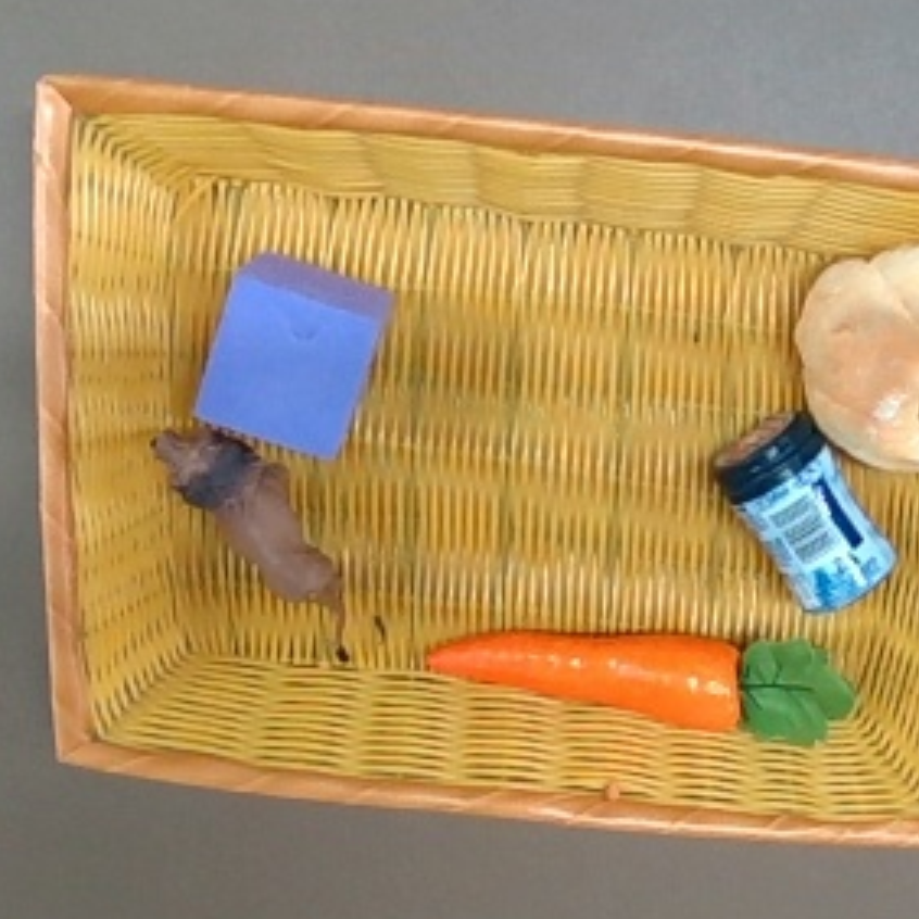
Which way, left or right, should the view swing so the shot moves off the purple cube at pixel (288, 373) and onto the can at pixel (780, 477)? right
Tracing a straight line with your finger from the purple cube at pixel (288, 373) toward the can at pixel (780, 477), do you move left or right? right
